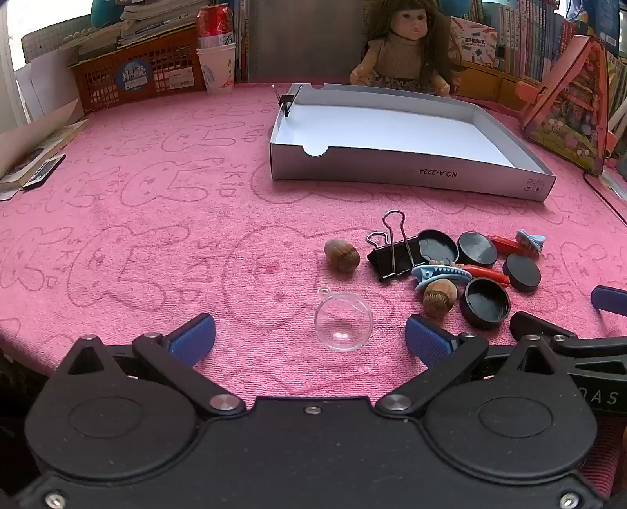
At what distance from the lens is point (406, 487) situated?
36 millimetres

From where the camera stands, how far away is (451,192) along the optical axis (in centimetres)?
24.9

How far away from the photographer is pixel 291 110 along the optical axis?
370 mm

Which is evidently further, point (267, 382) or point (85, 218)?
point (85, 218)

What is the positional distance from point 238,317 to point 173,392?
10.0 cm

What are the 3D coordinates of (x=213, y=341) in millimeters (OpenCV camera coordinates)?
(-52, 49, 141)

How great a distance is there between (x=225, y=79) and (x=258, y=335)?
49.8cm

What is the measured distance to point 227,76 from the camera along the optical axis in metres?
0.466

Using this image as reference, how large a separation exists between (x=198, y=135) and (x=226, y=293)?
0.824 ft

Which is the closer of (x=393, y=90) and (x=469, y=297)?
(x=469, y=297)

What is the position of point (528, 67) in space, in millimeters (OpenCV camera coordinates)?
(506, -425, 444)

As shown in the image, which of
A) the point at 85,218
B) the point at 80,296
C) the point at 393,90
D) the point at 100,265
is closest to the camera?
the point at 80,296

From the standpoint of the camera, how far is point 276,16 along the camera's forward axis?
0.437 meters

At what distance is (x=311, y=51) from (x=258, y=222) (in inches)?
17.98

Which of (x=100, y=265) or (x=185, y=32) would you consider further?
(x=185, y=32)

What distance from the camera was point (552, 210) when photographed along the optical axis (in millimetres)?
242

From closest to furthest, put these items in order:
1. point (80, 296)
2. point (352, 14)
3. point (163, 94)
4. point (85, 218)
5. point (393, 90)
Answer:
1. point (80, 296)
2. point (85, 218)
3. point (393, 90)
4. point (352, 14)
5. point (163, 94)

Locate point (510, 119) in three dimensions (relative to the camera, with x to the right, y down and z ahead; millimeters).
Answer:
(409, -265, 459)

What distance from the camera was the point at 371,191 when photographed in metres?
0.242

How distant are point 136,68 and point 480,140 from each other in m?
0.687

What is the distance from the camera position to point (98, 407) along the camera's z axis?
44 millimetres

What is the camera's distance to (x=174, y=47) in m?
0.444

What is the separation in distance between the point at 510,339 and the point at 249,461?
17.0 cm
